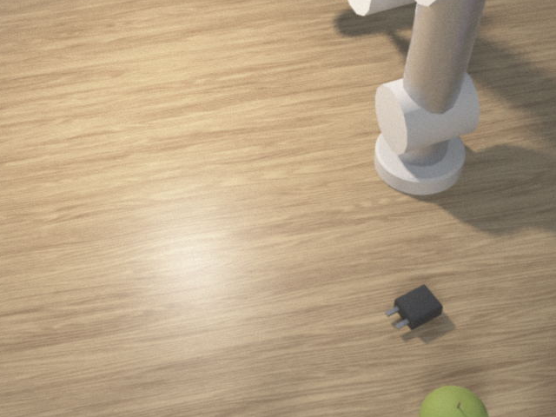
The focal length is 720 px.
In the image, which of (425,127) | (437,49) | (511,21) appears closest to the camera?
(437,49)

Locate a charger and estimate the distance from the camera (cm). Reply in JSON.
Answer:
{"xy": [416, 307], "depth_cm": 91.7}

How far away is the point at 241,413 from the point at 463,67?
1.678 ft

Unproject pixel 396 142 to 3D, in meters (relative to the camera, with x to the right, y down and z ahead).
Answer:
(0.167, -0.093, 1.016)

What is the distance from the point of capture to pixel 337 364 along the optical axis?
2.942ft

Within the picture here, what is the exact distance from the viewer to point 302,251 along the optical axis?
1.012 metres

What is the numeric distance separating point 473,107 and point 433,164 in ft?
0.361

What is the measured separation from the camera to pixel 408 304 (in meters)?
0.921

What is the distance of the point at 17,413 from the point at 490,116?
82.6 cm

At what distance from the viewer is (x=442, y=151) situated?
1.047 metres

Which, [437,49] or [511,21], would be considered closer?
[437,49]

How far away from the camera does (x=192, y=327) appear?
3.087 feet

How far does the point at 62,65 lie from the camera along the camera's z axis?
4.289ft

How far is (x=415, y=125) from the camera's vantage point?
0.968 meters

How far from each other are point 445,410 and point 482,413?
0.042 meters

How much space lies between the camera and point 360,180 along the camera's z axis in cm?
109.2

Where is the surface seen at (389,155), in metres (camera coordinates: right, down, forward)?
(0.167, -0.078, 1.073)

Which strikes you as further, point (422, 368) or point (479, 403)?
point (422, 368)
